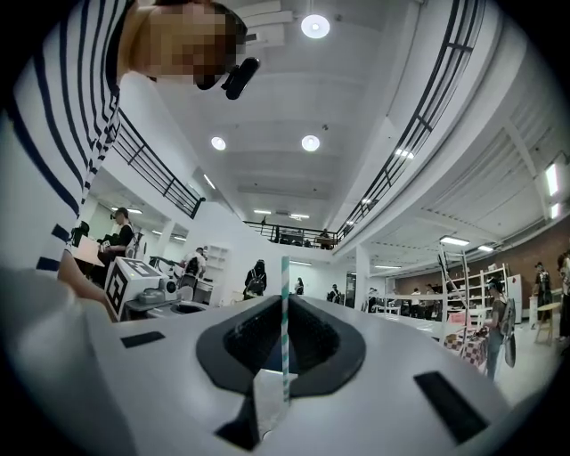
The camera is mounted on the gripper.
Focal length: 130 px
In this image, the depth of point (368, 117) is roughly 2.6 m.
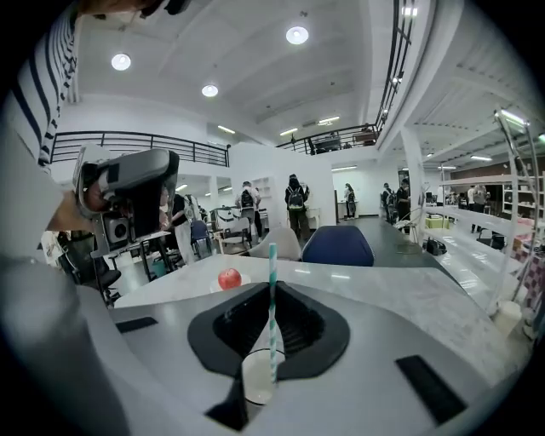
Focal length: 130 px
In this image, the depth of point (278, 183) is roughly 4.0 m.
